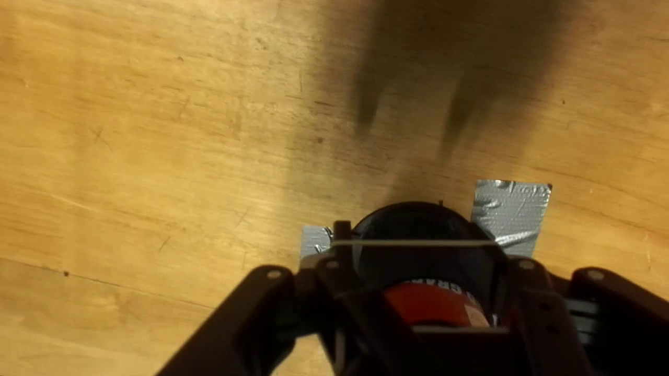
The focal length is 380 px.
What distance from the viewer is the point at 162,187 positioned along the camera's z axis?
27.8 cm

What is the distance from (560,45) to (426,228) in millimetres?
134

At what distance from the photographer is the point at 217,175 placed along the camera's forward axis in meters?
0.271

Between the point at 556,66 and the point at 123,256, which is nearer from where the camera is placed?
the point at 556,66

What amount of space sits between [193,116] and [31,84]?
0.108m

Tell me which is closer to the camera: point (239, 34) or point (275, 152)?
point (239, 34)

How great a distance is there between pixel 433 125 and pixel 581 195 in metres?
0.114

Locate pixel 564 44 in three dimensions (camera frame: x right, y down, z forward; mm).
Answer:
(133, -84, 223)

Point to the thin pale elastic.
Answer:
(418, 244)

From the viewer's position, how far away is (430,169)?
0.260 meters

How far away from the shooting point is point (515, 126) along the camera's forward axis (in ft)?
0.802

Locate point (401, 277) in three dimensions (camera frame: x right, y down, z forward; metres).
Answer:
(0.035, 0.047, 0.205)

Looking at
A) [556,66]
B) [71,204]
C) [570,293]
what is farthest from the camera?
[71,204]

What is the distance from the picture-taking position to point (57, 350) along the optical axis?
35.1 cm

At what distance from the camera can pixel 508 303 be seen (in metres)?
0.109

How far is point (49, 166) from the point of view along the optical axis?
0.909 feet

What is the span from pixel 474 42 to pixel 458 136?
0.189 ft

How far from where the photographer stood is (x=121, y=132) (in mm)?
263
